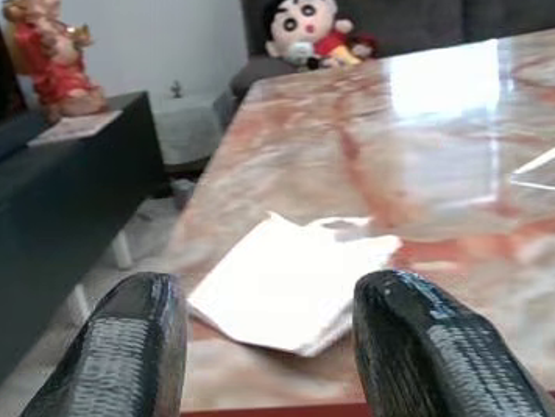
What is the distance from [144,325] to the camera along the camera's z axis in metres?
0.07

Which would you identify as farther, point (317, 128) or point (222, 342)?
point (317, 128)

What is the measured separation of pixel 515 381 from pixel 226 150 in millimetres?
640

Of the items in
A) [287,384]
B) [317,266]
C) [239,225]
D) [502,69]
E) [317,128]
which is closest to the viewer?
[287,384]

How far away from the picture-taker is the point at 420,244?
0.41 meters

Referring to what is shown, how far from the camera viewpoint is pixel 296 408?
0.28m

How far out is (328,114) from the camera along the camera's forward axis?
75.6 cm

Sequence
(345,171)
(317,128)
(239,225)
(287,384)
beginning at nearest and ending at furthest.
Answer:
(287,384) → (239,225) → (345,171) → (317,128)

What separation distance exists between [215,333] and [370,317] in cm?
26.4

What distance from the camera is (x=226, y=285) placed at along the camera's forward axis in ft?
1.22

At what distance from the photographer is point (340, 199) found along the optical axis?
1.639 feet

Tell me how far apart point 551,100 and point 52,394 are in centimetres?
65.9

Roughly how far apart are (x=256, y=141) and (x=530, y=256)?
390mm

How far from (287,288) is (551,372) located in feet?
0.45

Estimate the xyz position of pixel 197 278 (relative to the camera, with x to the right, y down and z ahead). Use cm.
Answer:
(-5.4, 4.6, 41.6)

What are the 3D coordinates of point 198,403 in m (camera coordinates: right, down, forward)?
(-0.038, 0.092, 0.294)

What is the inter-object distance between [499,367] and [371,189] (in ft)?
1.46

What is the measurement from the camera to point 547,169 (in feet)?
1.54

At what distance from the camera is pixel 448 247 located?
15.50 inches

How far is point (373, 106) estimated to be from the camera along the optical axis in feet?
2.45

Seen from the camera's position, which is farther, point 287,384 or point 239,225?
point 239,225

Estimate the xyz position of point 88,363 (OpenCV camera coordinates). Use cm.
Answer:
(-2.0, 1.6, 6.3)

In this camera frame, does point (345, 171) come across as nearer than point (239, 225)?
No
